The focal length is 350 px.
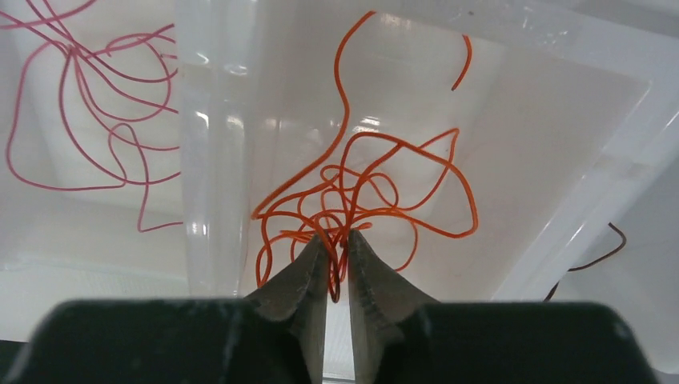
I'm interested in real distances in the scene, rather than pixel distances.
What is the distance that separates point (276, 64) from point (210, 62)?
7.7 centimetres

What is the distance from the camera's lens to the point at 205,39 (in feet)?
0.272

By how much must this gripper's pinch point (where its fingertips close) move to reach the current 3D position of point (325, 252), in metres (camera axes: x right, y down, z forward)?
(-0.004, 0.003, -0.023)

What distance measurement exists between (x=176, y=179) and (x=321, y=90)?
99mm

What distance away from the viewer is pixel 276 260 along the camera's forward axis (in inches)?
8.67

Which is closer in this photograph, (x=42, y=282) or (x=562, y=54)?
(x=562, y=54)

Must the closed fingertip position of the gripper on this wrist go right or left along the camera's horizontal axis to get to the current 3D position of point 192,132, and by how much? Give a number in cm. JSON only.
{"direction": "left", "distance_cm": 4.0}

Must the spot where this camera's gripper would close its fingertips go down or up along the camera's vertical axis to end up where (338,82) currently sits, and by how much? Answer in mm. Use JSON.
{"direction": "up", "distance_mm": 71}

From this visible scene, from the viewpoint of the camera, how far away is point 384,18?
0.480 ft

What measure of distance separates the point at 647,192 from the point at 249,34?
0.239 meters

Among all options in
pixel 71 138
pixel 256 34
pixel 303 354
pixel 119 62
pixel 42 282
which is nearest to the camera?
pixel 303 354

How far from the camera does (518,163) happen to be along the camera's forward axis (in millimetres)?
123

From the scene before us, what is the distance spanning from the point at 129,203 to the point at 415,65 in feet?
0.593

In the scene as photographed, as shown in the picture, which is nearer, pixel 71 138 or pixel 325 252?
pixel 325 252

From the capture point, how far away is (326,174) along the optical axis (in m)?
0.189

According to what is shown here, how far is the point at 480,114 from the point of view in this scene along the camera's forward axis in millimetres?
171

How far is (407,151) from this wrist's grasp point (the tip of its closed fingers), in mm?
65

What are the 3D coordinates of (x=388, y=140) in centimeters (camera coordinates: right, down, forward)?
(2.5, -2.8, 18.0)

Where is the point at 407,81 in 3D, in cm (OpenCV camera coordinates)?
(3.1, -5.4, 16.2)

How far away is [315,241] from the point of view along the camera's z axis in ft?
0.418

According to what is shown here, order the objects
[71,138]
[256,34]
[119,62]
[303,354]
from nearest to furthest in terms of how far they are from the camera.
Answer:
[303,354], [256,34], [119,62], [71,138]

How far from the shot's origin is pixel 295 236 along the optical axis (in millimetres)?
206

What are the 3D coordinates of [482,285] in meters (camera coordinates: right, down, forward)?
(0.059, 0.037, 0.142)

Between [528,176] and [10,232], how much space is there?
236 mm

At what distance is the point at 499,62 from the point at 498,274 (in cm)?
9.5

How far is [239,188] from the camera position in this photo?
0.355 feet

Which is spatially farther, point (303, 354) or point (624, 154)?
point (624, 154)
